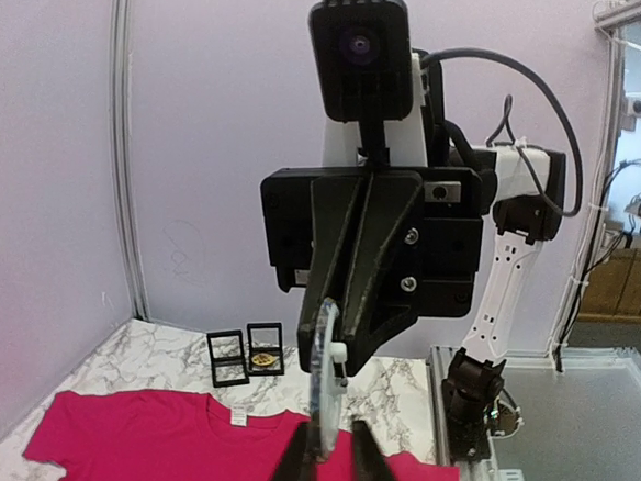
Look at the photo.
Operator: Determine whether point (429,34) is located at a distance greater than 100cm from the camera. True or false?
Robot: false
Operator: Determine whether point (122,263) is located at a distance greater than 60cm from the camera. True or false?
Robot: true
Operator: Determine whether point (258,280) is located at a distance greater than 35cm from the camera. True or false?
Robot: true
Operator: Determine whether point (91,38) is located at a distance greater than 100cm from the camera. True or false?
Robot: false
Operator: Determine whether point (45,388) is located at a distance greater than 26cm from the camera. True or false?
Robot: true
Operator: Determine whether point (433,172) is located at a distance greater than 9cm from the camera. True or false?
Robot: true
